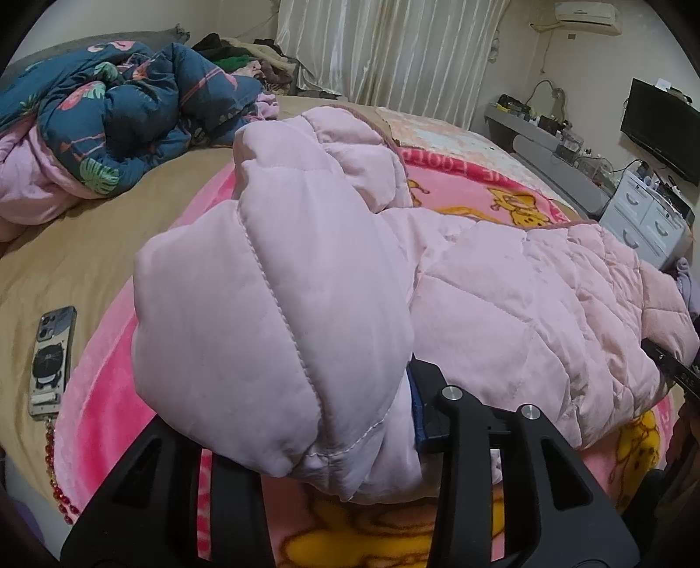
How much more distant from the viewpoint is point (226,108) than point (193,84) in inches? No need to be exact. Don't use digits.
Four inches

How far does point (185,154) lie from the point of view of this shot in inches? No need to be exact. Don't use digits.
Twenty-two inches

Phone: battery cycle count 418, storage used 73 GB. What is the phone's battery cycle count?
418 cycles

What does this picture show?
A black gripper is at a pale pink quilted item lying on a pink cartoon blanket on a bed, with a phone, rumpled bedding, curtains and a TV around it.

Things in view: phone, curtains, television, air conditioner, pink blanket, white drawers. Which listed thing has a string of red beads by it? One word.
Phone

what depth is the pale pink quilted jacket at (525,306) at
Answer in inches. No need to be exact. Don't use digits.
Five inches

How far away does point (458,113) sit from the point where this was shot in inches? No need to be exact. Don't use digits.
Ninety inches

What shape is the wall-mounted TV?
The TV is a flat rectangle.

